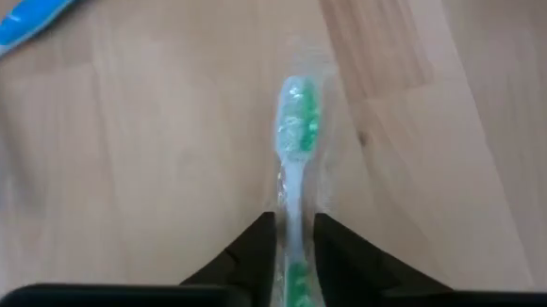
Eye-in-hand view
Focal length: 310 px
* **wrist-cam vertical offset from the gripper's centerline to the green-white toothbrush:** Up by 0.04 meters.
* **distance camera to the green-white toothbrush:** 0.12 meters.
